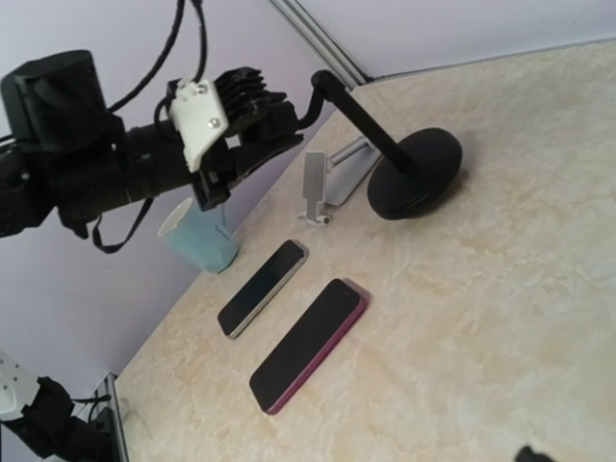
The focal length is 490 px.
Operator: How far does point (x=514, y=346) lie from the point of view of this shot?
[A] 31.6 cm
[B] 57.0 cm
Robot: [A] 31.6 cm
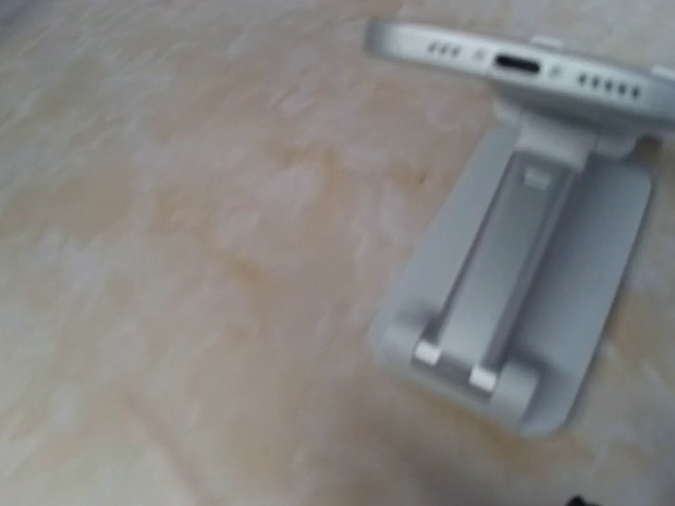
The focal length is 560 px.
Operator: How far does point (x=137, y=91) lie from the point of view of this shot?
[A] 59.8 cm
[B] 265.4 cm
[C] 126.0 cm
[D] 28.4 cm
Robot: [D] 28.4 cm
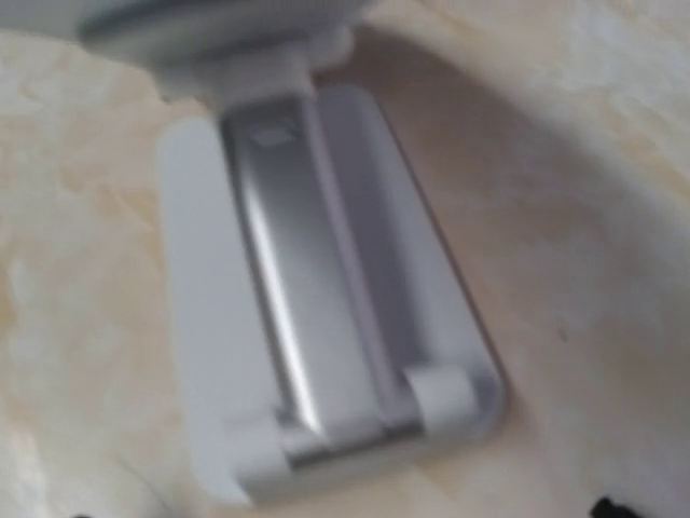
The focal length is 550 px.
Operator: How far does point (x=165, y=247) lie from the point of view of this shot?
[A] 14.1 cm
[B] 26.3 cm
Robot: [A] 14.1 cm
